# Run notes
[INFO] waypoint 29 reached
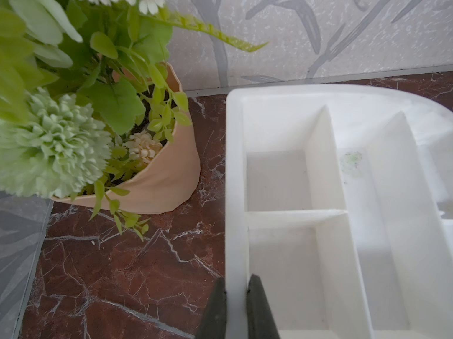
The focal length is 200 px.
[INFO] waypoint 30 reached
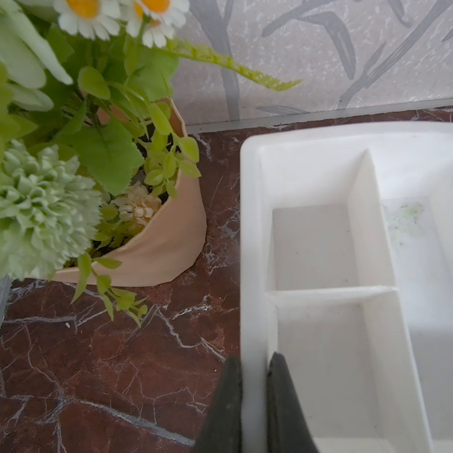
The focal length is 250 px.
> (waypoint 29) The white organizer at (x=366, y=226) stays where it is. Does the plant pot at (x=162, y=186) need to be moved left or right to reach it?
right
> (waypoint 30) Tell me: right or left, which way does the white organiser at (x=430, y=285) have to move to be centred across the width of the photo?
left
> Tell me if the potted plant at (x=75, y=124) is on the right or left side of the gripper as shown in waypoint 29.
left
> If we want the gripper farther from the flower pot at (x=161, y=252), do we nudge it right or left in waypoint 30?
right
